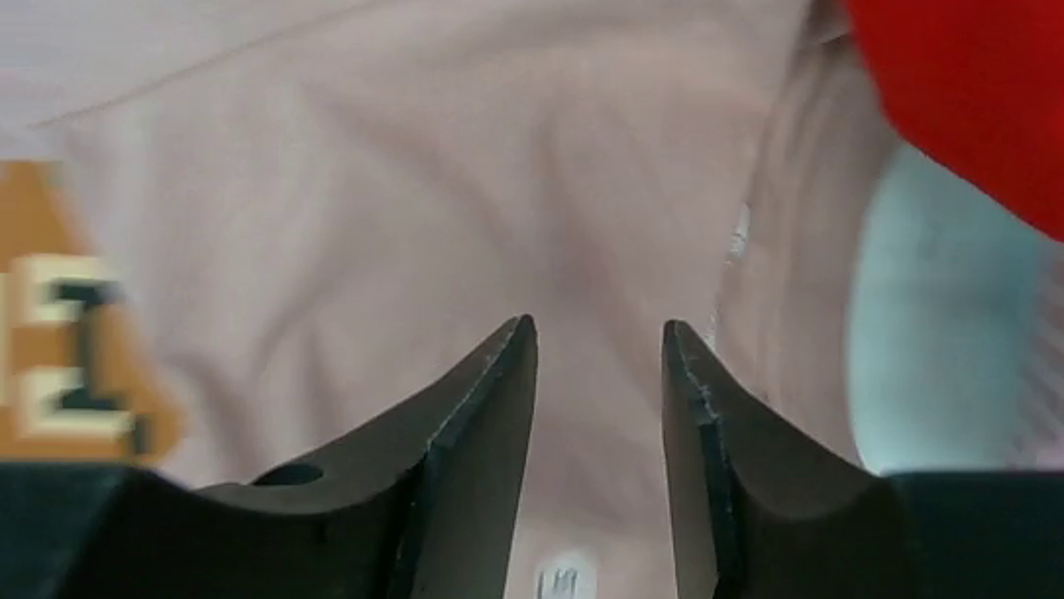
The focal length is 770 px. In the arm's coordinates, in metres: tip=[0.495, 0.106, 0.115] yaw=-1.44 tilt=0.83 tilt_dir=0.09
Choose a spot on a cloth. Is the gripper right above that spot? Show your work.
Cloth: at (1053, 16)
Going straight down, the gripper lands at: (596, 288)
Error right in the image ≈ 0.076 m
Error up in the image ≈ 0.059 m
Image right, in the arm's axes = (cos(yaw), sin(yaw)) = (cos(-1.44), sin(-1.44)) = (0.130, -0.991)
Image up, in the arm's axes = (-sin(yaw), cos(yaw)) = (0.991, 0.130)
Move = error right × image right + error up × image up = 0.076 × (0.130, -0.991) + 0.059 × (0.991, 0.130) = (0.068, -0.068) m
Target = tip + move = (0.495, 0.106) + (0.068, -0.068) = (0.563, 0.038) m
Distance to move = √(0.068² + (-0.068)²) = 0.096 m
Lined up (within 0.02 m)? 0.096 ≥ 0.02, so no
